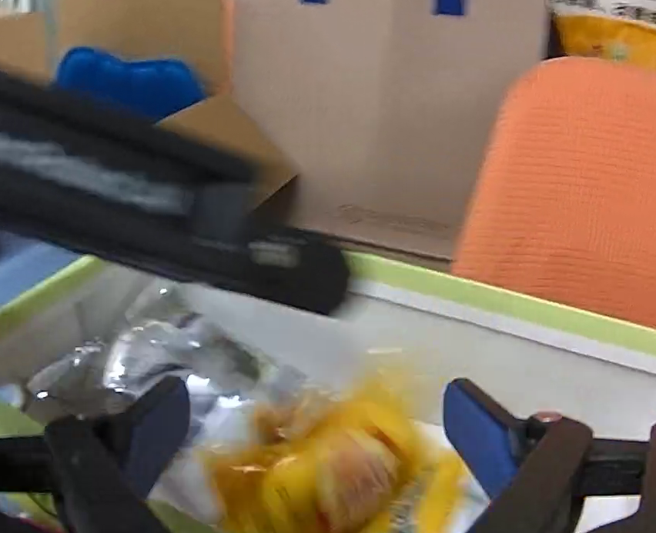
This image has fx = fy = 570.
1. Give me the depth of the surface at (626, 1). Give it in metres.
0.714 metres
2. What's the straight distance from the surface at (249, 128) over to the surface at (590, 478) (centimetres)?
73.9 centimetres
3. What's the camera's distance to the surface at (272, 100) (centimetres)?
77.3 centimetres
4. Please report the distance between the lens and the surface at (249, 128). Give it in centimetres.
77.2 centimetres
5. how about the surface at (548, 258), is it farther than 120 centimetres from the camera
no
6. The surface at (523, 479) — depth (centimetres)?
7.5 centimetres
